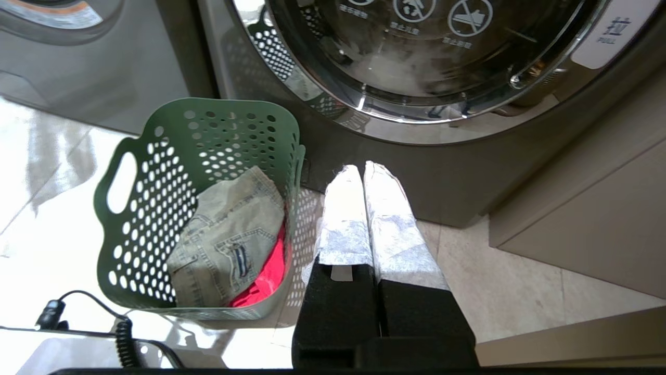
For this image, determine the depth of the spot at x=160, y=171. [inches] 25.0in
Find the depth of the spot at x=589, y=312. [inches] 32.8in
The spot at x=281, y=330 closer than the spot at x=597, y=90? no
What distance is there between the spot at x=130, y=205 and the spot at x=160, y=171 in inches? 4.4in
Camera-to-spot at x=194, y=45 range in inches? 25.7in
